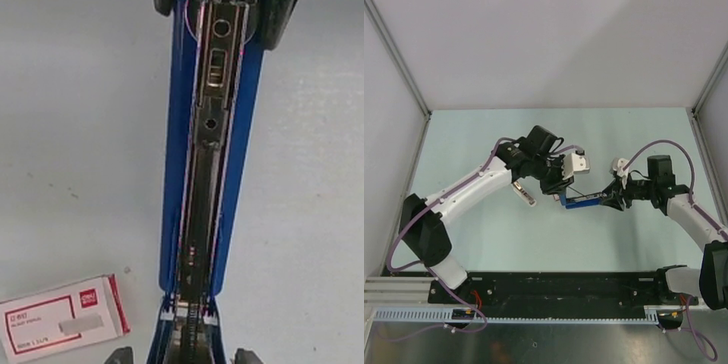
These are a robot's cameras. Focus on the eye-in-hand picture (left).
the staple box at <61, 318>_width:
3.7 centimeters
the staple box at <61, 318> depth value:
30.7 centimeters
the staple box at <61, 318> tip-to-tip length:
7.3 centimeters
